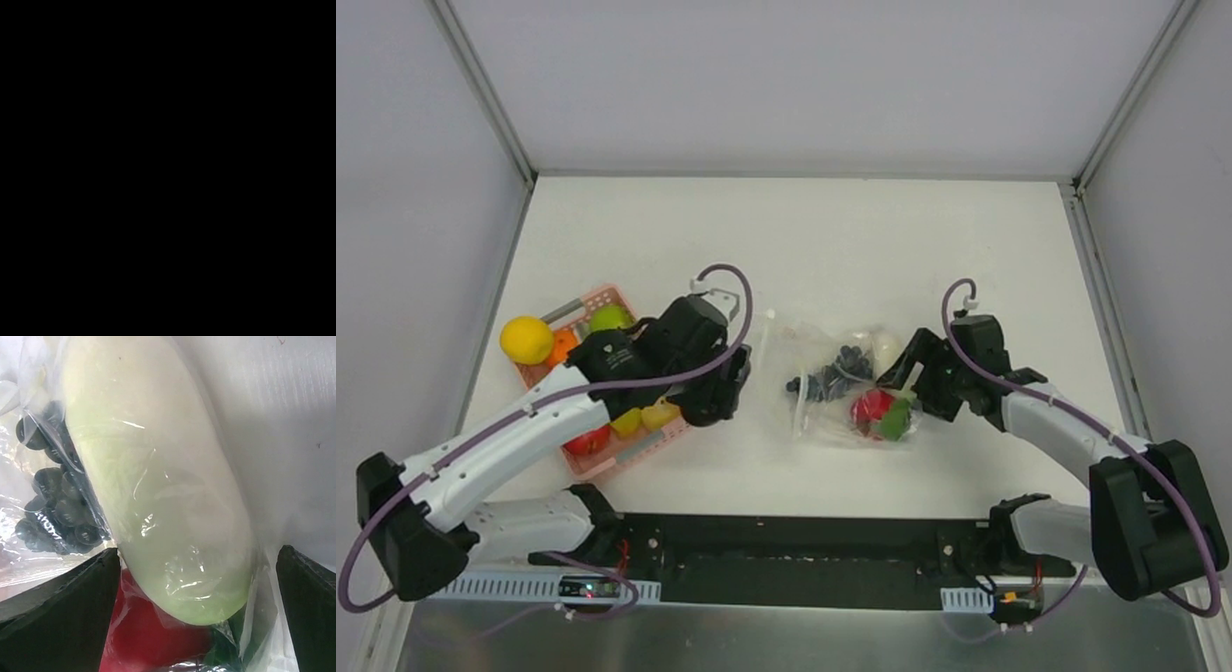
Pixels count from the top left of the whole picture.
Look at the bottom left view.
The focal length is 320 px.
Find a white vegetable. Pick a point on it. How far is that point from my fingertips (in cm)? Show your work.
Where the fingertips would meet: pixel (196, 548), depth ≈ 14.9 cm
White vegetable: pixel (155, 483), depth ≈ 12.6 cm
Ahead = object depth − fingertip depth = 12.6 − 14.9 = -2.3 cm
Right of the fingertips ≈ -1.6 cm
Down from the fingertips ≈ -2.8 cm
Distance = √(ahead² + right² + down²) = √((-2.3)² + (-1.6)² + (-2.8)²) = 4.0 cm
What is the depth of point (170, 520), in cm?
12.7
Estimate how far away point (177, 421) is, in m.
0.12
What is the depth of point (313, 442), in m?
0.12
